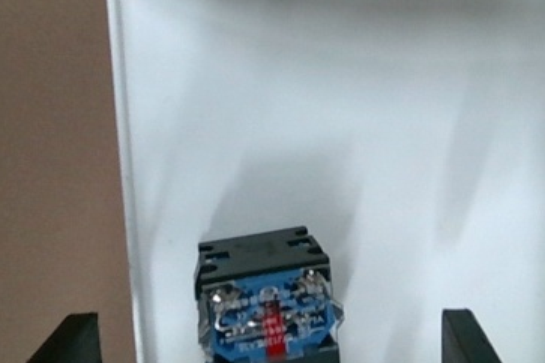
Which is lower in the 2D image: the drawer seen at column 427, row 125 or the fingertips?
the fingertips

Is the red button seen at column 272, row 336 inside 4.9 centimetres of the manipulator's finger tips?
yes

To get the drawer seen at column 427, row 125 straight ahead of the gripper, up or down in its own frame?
up

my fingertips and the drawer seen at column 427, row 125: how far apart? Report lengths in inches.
2.8 inches

